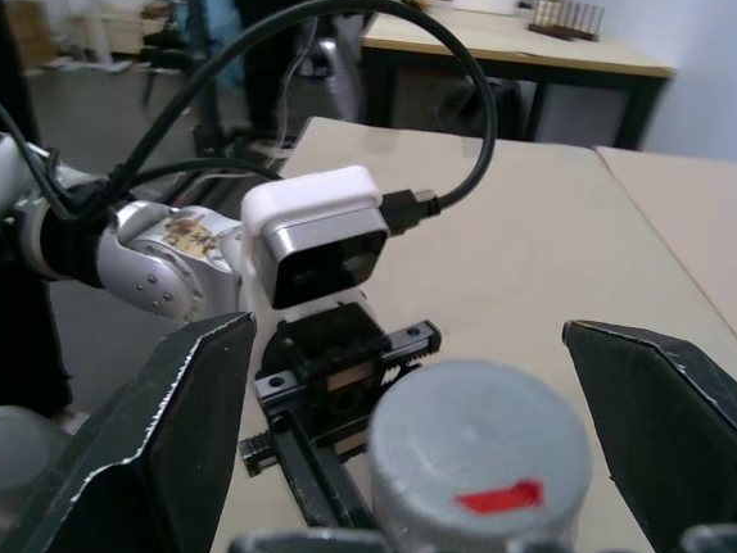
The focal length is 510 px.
Q: which is deeper the spot at [665, 286] or the spot at [410, 198]
Answer in a sentence.
A: Of the spot at [665, 286] and the spot at [410, 198], the one with the larger depth is the spot at [665, 286].
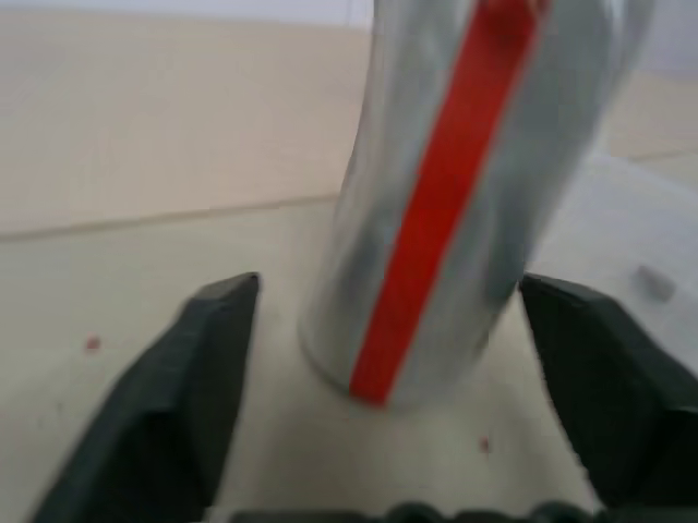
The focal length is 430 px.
Q: which is deeper the spot at [498, 442] or the spot at [385, 260]
Answer in a sentence.
A: Of the spot at [498, 442] and the spot at [385, 260], the one with the larger depth is the spot at [498, 442].
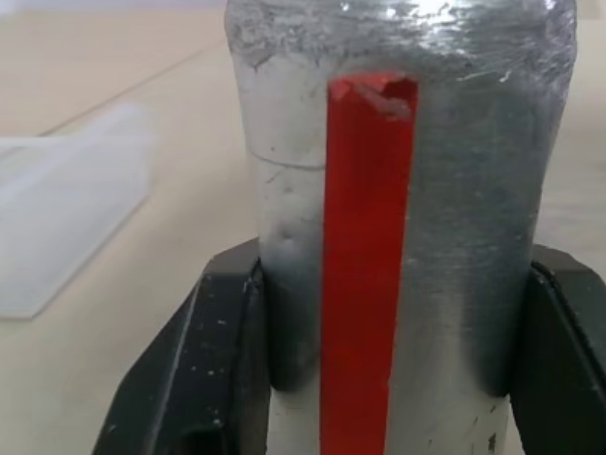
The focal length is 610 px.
Q: which is deeper the spot at [402, 403] or the spot at [109, 271]
Answer in a sentence.
A: Of the spot at [402, 403] and the spot at [109, 271], the one with the larger depth is the spot at [109, 271].
